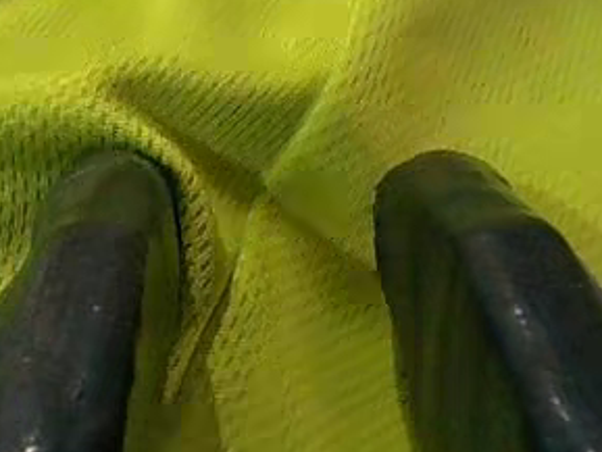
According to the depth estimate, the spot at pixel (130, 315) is 0.067 m from the camera.
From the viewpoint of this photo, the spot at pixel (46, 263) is 0.072 m away.
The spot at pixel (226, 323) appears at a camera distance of 0.099 m.
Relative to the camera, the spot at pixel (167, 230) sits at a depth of 0.089 m.
